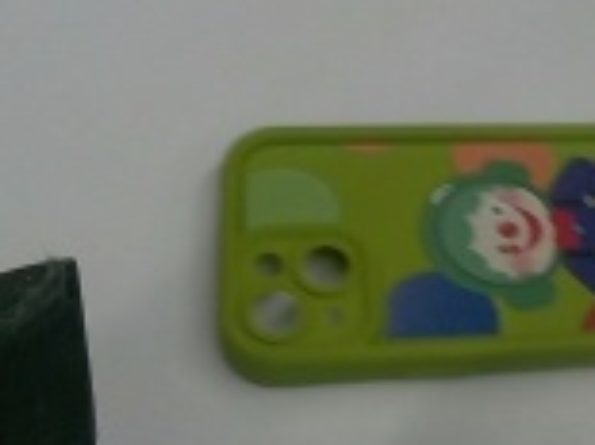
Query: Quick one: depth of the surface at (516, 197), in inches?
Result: The camera is 9.1 inches from the surface at (516, 197).
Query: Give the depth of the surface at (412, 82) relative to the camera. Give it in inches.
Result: It's about 10.7 inches away.
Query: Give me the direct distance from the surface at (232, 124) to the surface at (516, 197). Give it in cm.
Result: About 9.0 centimetres.
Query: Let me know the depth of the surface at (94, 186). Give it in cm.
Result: Estimated at 24.9 centimetres.
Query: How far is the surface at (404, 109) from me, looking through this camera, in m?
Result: Depth: 0.265 metres.
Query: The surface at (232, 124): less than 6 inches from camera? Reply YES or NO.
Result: NO
